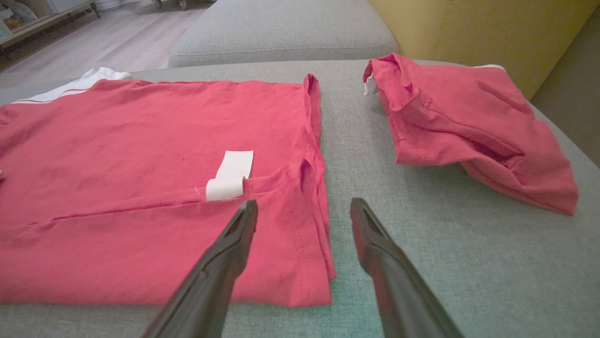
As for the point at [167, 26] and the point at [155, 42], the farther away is the point at [167, 26].
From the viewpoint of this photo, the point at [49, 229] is one hundred fifty-five millimetres away.
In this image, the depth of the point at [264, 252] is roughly one hundred forty-three millimetres.
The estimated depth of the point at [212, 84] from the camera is two hundred seventy-three millimetres.
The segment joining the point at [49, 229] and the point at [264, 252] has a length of one hundred fifty-five millimetres.
